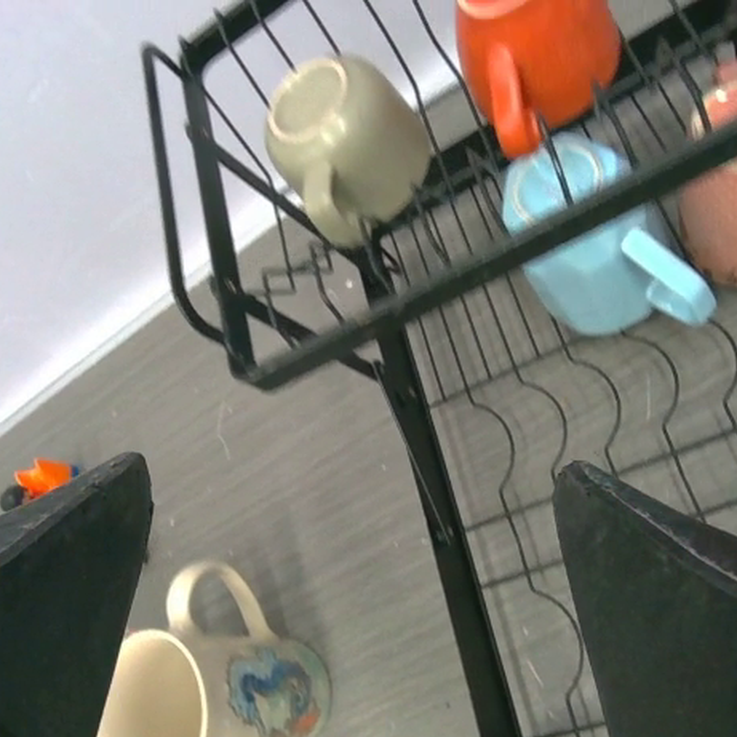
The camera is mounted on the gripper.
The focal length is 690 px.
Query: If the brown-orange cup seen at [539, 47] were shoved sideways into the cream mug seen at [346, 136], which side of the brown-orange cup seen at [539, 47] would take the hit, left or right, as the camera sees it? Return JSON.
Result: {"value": "left"}
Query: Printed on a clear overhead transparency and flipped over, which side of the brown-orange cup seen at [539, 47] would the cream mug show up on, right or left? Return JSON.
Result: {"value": "right"}
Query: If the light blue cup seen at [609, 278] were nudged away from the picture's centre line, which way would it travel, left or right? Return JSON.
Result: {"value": "right"}
